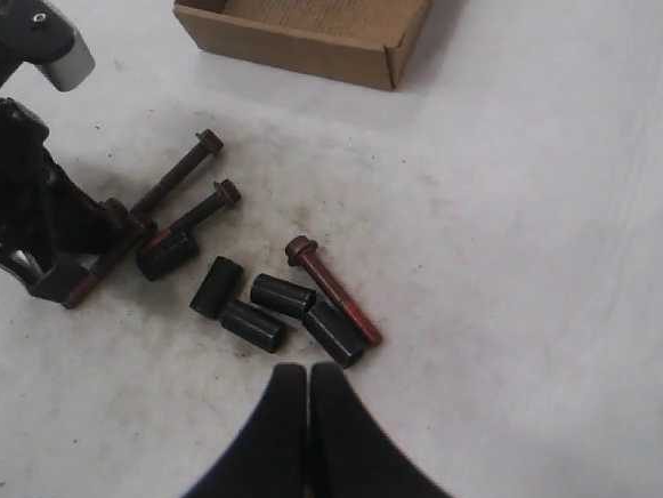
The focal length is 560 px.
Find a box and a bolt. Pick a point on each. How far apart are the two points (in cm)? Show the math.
Box: pixel (320, 50), depth ≈ 34.4 cm
Bolt: pixel (333, 290), depth ≈ 30.4 cm
Gap in the image plane ≈ 14.4 cm
Depth gap = 34.4 − 30.4 = 4.0 cm
Straight-line distance = √(gap in the image plane² + depth gap²) = √(14.4² + 4.0²) = 14.9 cm
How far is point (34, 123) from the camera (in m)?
0.281
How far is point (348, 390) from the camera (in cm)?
10.4
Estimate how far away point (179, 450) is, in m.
0.301
